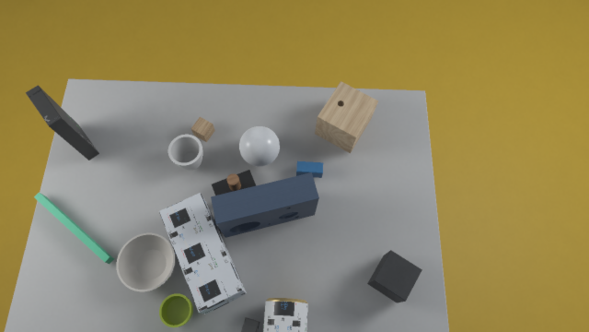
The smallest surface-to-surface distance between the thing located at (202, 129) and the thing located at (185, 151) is 1.8 centimetres.
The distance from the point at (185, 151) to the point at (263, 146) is 15.8 centimetres.
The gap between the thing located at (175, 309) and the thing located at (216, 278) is 1.2 centimetres.
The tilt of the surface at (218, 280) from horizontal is 0 deg.
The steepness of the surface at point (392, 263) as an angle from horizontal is 0 deg.
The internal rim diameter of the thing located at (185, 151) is 4.9 centimetres.
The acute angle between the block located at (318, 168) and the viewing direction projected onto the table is 90 deg.
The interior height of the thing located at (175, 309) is 2.3 centimetres.
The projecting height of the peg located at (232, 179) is 3.6 centimetres.
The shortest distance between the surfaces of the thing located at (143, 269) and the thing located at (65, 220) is 2.1 centimetres.
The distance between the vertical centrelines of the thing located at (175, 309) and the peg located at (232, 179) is 22.3 centimetres.
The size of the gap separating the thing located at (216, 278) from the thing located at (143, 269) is 0.6 centimetres.
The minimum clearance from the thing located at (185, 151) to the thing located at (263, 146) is 6.4 centimetres.
